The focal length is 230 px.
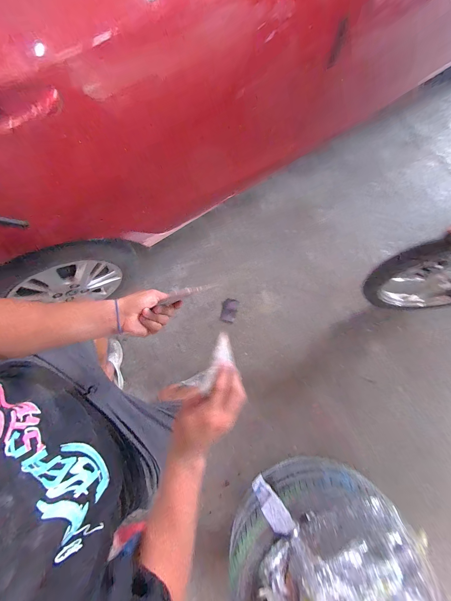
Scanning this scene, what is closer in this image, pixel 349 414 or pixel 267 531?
pixel 267 531

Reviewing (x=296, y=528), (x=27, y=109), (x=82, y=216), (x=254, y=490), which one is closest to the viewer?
(x=27, y=109)

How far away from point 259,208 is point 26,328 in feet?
3.90

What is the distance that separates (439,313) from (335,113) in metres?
0.96

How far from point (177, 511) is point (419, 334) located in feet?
4.11

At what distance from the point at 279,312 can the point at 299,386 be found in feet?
1.23

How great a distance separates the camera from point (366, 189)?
4.285 ft

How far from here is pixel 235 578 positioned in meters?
0.82

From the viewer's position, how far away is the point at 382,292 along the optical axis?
1081mm

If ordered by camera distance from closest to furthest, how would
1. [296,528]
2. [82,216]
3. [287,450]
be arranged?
[82,216] → [296,528] → [287,450]

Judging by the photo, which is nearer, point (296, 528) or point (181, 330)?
point (296, 528)

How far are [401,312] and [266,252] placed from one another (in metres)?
0.72

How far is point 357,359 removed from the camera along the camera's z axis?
3.636ft

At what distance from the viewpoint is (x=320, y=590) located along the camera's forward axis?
0.69 m

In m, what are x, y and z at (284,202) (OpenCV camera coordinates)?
(0.335, -0.553, 1.284)

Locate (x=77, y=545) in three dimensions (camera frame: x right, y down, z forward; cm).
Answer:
(-14.1, 23.3, 21.8)

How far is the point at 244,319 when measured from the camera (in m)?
1.21

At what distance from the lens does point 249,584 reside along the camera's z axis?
0.78m

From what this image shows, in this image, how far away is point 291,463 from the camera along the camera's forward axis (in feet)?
3.31

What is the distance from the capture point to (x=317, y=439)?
1042mm

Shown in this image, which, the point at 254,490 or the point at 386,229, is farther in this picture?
the point at 386,229

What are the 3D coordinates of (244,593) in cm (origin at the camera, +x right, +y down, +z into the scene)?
(6.8, 99.7, 78.2)

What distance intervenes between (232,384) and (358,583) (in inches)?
32.57
